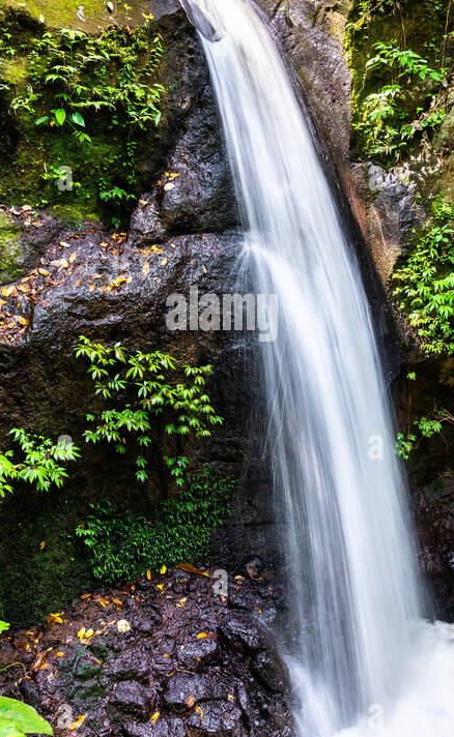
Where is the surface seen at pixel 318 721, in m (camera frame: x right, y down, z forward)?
(0.70, 2.70, 4.91)

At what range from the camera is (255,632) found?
516 cm

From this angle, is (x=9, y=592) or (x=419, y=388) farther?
(x=419, y=388)

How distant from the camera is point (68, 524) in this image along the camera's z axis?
205 inches

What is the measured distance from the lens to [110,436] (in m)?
5.11

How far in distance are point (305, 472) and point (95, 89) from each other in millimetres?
3826

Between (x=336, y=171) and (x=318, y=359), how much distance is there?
6.66ft

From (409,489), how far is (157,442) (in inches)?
97.4

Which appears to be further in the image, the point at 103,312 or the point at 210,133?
the point at 210,133

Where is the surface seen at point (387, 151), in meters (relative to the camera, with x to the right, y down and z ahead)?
(1.52, -2.07, 6.06)

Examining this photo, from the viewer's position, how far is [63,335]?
4989 mm

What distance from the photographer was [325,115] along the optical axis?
255 inches

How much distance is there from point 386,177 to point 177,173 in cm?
198

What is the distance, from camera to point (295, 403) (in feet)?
18.6

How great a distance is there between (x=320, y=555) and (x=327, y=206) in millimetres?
3288

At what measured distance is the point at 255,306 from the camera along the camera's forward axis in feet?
18.6

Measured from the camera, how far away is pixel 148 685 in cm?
467

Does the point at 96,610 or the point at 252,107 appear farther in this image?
the point at 252,107

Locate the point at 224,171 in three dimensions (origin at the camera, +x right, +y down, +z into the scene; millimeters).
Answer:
(-28, -1870, 6008)

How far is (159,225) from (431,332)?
8.60 feet

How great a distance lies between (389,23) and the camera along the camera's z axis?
6.12m
